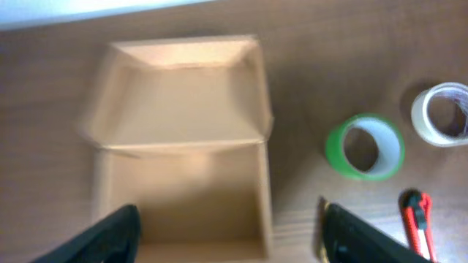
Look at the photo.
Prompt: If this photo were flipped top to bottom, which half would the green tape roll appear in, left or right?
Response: right

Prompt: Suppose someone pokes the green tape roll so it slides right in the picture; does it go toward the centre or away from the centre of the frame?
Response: away from the centre

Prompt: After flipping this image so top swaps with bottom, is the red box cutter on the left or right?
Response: right

